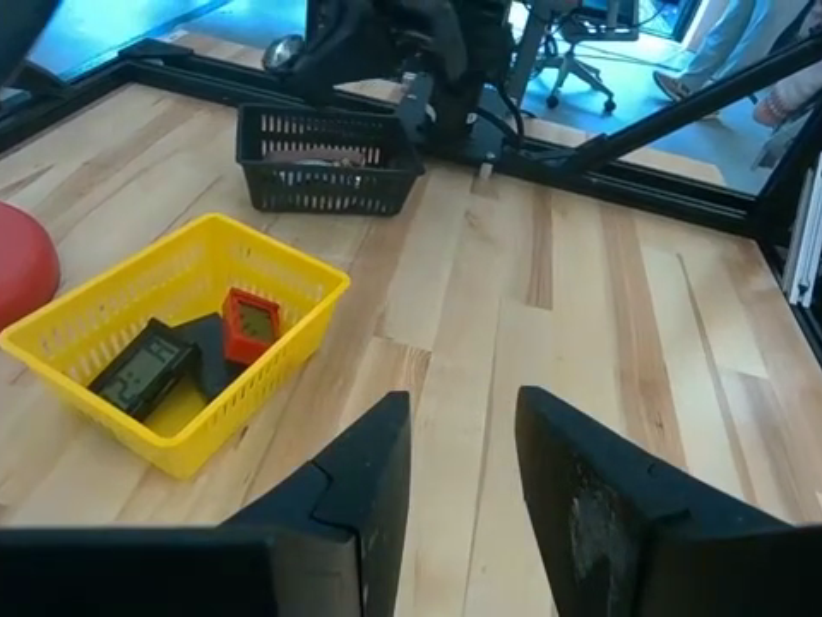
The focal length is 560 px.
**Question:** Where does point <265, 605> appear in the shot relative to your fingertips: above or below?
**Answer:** Below.

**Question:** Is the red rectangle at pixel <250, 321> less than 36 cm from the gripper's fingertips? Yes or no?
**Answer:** Yes.

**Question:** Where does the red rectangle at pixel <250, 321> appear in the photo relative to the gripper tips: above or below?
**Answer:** Above.

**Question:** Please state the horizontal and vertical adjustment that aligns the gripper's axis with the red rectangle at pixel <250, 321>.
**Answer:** Left 11.7 cm; down 6.9 cm.

